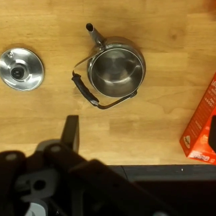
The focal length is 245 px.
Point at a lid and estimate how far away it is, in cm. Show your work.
Pixel: (30, 64)
Edges: (20, 47), (20, 90)
Span in the image = 90 − 47 = 43 px
Physical span ≈ 9.3 cm
Depth = focal length × physical span ÷ span in the image = 245 × 9.3 ÷ 43 = 53.0 cm
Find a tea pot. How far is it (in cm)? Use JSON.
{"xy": [118, 73], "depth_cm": 52.4}
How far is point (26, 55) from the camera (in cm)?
49.6
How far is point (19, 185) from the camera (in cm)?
10.1
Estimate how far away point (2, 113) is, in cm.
56.7
